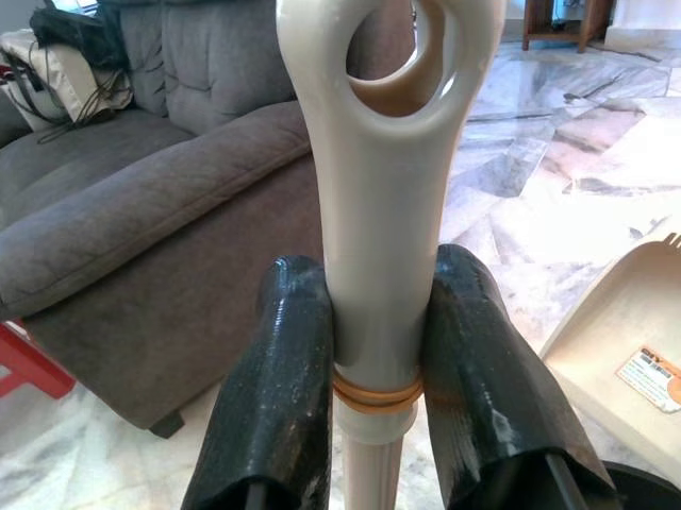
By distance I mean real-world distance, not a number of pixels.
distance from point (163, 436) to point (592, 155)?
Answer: Looks like 150.4 centimeters.
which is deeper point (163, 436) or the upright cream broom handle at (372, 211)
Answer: That's point (163, 436).
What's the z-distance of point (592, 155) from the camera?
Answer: It's about 143.8 centimeters away.
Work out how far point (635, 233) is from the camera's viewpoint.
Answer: Approximately 113.4 centimeters.
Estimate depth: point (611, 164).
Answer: Its depth is about 138.1 centimeters.
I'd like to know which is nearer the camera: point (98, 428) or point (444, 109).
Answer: Point (444, 109), I think.
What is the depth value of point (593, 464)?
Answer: Looks like 6.9 centimeters.
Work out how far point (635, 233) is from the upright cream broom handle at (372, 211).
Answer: approx 131.5 centimeters
